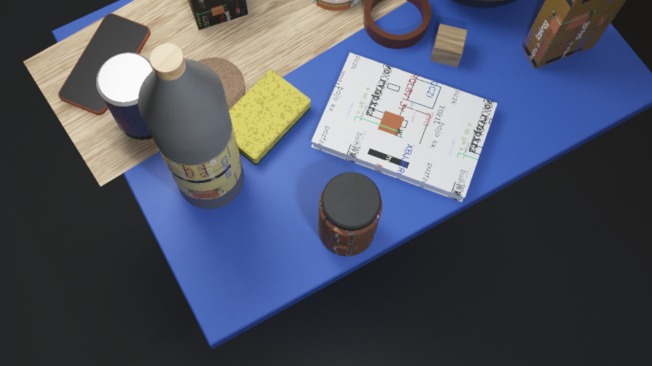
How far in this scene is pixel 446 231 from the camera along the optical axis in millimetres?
1659

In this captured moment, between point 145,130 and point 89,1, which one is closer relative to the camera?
point 145,130

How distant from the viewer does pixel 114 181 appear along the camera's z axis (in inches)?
66.36

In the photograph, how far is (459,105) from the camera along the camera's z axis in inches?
38.29

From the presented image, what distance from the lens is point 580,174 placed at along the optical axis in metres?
1.71

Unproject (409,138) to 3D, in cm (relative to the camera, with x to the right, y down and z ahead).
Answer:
(11.0, -5.8, 95.4)

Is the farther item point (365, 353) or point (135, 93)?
point (365, 353)

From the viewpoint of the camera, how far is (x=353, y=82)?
3.222ft

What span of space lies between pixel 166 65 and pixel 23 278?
113.0cm

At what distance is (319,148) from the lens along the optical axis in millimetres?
965

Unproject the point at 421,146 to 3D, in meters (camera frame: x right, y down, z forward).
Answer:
(0.125, -0.048, 0.951)

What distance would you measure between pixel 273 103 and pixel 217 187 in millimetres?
156

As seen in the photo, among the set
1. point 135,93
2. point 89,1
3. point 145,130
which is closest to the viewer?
point 135,93

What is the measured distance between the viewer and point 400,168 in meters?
0.94

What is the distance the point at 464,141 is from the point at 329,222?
242 mm

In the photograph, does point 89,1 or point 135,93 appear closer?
point 135,93

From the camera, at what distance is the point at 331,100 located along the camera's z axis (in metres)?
0.97

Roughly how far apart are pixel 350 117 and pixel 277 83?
0.11 metres

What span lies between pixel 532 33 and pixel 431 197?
263 mm

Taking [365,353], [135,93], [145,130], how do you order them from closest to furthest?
[135,93], [145,130], [365,353]

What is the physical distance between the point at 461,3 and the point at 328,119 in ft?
0.81

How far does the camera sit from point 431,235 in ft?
5.43

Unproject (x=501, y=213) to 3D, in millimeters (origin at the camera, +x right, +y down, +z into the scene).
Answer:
(404, 70, 1676)
